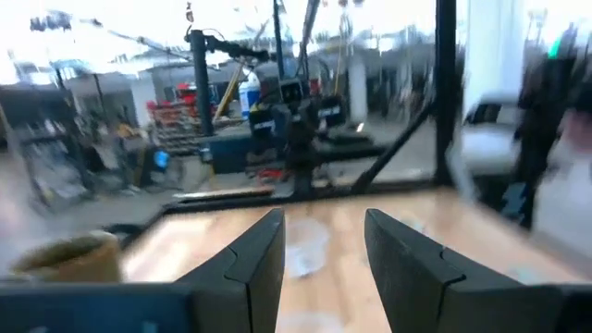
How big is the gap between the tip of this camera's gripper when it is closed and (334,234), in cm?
39.3

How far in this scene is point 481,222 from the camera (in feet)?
1.619

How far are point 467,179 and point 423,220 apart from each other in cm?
20.3

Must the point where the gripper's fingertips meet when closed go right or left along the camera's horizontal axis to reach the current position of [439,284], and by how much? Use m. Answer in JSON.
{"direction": "right", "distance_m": 0.018}

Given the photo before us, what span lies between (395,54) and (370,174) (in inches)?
85.22

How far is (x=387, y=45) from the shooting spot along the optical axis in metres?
2.508

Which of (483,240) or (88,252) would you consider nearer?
(88,252)

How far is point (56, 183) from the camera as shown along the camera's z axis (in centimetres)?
313.8

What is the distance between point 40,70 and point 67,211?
1.526 metres

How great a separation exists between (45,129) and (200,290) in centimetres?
398.3

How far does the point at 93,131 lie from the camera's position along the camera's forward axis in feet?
10.594

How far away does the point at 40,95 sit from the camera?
2.980 metres

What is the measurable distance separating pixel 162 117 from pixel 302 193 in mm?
3085

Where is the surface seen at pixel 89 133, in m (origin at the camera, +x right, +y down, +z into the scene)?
(-2.280, -0.391, 3.229)

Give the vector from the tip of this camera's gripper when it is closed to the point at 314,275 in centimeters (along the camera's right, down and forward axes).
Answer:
(1.0, 12.0, 28.4)

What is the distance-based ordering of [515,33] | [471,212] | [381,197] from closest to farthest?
[471,212]
[381,197]
[515,33]

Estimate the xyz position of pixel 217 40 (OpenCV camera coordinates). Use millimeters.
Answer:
(-338, -541, 1246)

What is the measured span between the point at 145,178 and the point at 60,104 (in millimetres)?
1125

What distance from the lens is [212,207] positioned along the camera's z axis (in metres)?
0.642

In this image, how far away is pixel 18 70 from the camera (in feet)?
9.958

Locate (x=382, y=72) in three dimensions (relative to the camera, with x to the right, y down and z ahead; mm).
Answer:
(721, -835, 2571)

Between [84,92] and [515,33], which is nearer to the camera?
[515,33]

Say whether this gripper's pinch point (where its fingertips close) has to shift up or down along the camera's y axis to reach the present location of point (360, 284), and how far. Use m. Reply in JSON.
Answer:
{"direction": "down", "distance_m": 0.122}

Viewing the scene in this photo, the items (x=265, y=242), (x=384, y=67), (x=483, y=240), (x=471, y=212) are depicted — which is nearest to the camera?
(x=265, y=242)

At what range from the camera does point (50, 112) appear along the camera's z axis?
120.05 inches

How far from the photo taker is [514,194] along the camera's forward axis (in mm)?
691

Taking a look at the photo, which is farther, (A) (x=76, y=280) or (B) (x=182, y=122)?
(B) (x=182, y=122)
